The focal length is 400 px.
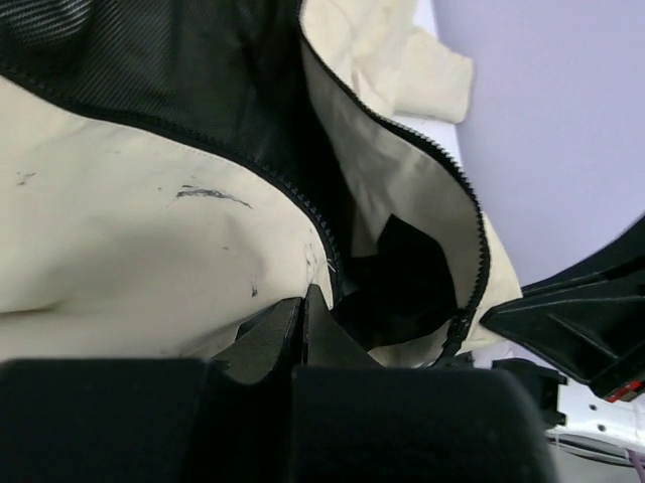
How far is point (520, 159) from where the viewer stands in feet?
2.246

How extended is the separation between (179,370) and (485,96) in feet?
2.539

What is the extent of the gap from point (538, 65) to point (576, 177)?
0.191 meters

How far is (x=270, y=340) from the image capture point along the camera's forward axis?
9.1 centimetres

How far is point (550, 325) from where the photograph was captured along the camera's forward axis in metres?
0.217

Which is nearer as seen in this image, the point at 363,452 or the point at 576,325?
the point at 363,452

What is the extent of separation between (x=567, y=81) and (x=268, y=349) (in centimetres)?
71.6

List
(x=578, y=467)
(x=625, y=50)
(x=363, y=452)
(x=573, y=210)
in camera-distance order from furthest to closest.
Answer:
(x=578, y=467) > (x=573, y=210) > (x=625, y=50) > (x=363, y=452)

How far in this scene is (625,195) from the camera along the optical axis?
60.5 cm

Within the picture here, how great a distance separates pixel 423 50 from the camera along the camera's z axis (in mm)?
587

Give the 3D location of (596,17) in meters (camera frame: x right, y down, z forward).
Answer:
(0.401, -0.331, 0.569)

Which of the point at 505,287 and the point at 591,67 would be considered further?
the point at 591,67

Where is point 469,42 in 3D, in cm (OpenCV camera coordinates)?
(25.9, -35.3, 68.3)

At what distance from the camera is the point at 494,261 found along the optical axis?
203 millimetres

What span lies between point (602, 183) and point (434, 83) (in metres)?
0.312

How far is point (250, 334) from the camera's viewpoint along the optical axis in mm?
95

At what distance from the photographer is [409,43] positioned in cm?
56.2

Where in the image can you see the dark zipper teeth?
(272,177)
